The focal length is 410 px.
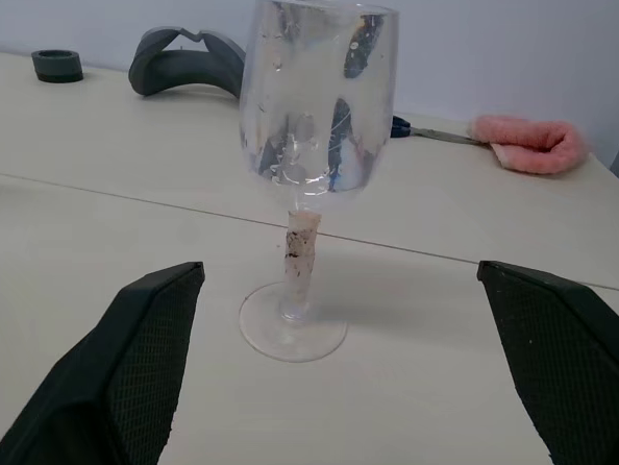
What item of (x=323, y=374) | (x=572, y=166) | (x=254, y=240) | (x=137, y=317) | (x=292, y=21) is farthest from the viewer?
(x=572, y=166)

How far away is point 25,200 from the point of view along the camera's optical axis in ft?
1.10

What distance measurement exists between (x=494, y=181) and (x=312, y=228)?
335 millimetres

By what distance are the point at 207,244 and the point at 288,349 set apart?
0.11 m

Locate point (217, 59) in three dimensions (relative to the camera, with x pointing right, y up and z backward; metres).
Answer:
(-0.124, 0.234, -0.550)

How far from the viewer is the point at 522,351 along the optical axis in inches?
3.29

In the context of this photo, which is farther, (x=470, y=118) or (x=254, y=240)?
(x=470, y=118)

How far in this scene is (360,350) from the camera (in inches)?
9.20

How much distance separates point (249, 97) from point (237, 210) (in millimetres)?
176

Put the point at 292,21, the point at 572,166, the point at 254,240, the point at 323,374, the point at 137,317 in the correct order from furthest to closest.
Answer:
the point at 572,166 → the point at 254,240 → the point at 323,374 → the point at 292,21 → the point at 137,317

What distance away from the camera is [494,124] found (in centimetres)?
53.0

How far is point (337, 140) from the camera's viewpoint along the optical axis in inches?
7.12

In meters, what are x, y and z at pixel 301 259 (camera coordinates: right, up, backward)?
(-0.004, -0.015, -0.231)

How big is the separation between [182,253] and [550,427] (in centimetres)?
25.5

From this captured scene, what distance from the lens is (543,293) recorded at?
0.255 ft

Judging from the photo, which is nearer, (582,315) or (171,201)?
(582,315)

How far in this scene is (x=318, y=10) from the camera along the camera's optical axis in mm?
154

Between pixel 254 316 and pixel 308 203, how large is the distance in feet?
0.29

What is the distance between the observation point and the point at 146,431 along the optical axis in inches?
2.59

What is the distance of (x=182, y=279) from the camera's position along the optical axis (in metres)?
0.09

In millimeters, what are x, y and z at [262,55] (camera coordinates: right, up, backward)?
(-20, 74, -170)

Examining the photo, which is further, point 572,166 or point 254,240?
point 572,166

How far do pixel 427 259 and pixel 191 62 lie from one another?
430 mm
